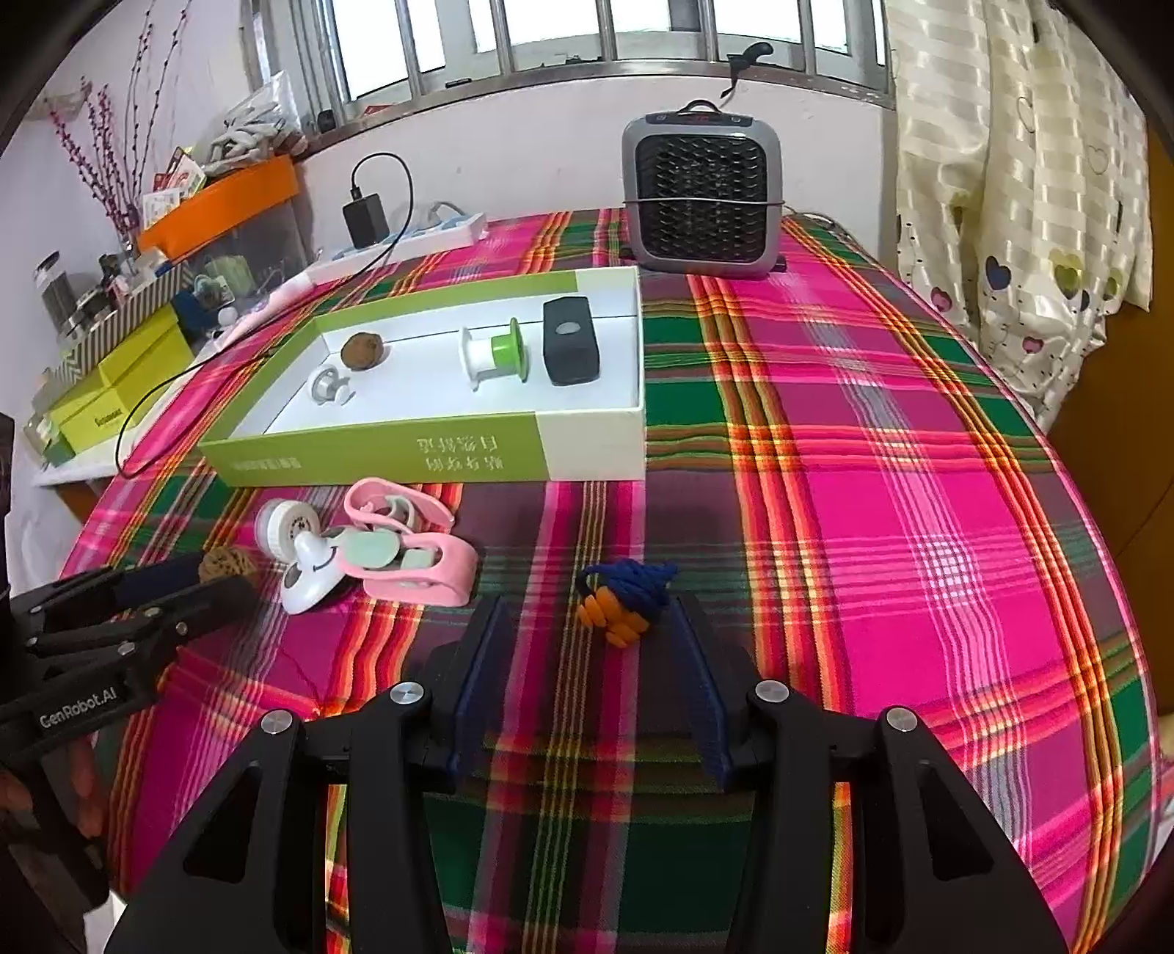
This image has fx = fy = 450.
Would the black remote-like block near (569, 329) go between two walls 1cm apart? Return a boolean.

False

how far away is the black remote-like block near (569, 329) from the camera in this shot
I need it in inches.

9in

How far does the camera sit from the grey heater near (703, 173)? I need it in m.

0.25m

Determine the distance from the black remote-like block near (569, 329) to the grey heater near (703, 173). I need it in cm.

17cm

